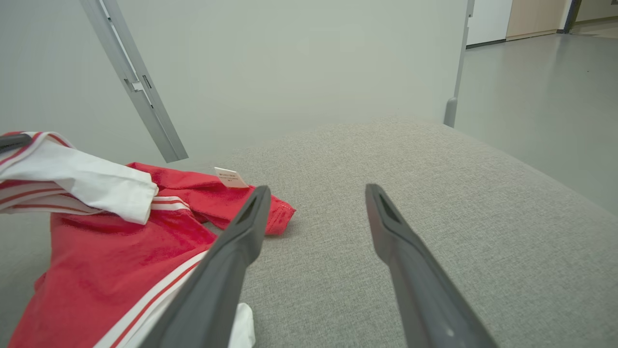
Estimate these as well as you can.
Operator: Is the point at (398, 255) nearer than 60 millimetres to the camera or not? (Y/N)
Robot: N
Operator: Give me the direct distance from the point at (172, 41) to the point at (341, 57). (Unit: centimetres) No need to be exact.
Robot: ~47 centimetres
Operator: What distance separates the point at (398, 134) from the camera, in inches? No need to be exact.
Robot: Somewhere near 16 inches.
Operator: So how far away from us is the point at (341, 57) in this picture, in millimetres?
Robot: Depth: 726 millimetres.
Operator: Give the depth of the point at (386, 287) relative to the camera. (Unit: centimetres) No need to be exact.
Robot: 20 centimetres from the camera.
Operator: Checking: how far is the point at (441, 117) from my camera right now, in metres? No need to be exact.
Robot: Roughly 0.91 metres from the viewpoint.
